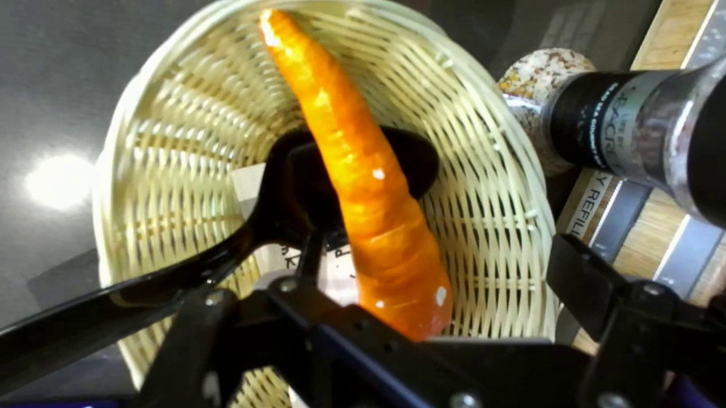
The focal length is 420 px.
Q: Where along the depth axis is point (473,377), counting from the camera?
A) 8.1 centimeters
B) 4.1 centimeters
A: A
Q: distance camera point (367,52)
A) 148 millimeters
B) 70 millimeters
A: A
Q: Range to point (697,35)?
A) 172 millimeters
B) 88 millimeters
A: A
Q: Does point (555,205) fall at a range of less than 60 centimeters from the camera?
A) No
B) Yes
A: B
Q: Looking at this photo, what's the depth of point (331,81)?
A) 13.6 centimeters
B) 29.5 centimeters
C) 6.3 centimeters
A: A
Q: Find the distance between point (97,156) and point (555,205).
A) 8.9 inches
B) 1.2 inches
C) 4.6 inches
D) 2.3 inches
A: A
